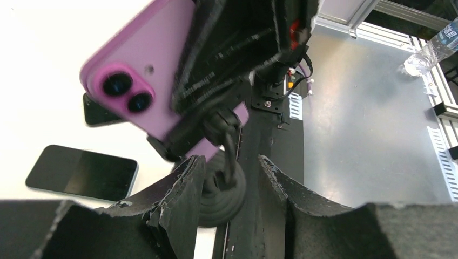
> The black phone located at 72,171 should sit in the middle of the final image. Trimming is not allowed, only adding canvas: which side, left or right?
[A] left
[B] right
[A] left
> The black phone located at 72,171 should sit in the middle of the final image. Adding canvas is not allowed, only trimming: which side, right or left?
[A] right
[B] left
[A] right
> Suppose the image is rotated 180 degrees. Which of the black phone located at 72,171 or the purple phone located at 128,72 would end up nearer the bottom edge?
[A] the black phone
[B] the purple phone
[B] the purple phone
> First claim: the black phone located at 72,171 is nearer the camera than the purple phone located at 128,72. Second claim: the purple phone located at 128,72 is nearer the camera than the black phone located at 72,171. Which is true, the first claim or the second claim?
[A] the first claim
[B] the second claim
[B] the second claim
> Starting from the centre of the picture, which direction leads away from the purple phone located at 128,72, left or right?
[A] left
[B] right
[B] right
